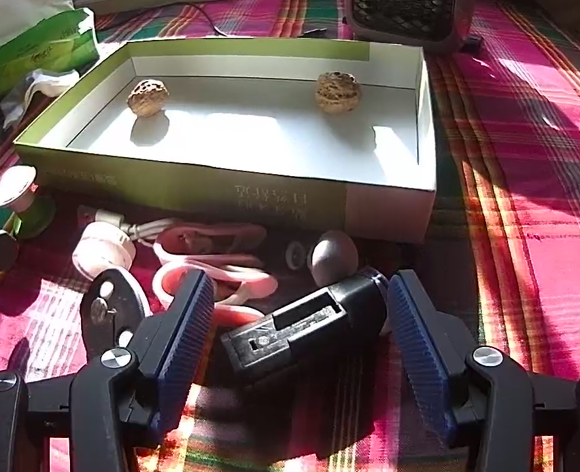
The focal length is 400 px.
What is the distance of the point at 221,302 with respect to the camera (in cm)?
16.0

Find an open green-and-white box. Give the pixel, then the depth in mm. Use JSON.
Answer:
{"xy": [229, 190], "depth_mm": 182}

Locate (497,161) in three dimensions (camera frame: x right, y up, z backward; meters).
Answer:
(0.127, 0.042, -0.220)

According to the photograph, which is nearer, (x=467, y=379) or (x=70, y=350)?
(x=467, y=379)

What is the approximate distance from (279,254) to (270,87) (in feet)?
0.502

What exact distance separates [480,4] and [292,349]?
0.508 m

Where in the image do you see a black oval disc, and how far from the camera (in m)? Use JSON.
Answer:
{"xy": [112, 308], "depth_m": 0.151}

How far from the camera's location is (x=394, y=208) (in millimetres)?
169

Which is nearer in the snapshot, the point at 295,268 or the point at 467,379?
the point at 467,379

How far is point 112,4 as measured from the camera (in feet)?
1.515

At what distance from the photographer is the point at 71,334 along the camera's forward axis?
164 millimetres

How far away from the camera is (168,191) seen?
193 mm

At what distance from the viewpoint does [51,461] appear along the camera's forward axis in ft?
0.409

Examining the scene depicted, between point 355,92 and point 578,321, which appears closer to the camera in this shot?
point 578,321

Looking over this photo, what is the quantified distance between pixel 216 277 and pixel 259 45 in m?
0.190

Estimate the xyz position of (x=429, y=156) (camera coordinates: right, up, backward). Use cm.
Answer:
(6.6, 3.6, -17.9)

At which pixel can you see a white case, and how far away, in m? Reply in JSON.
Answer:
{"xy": [102, 253], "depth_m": 0.165}

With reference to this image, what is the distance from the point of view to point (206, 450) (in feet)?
0.435

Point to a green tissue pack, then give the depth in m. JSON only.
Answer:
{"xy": [36, 33], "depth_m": 0.322}

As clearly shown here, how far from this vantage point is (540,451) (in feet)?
0.382

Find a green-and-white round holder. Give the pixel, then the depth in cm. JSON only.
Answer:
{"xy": [23, 197], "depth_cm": 18.5}

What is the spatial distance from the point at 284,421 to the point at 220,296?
0.058 meters
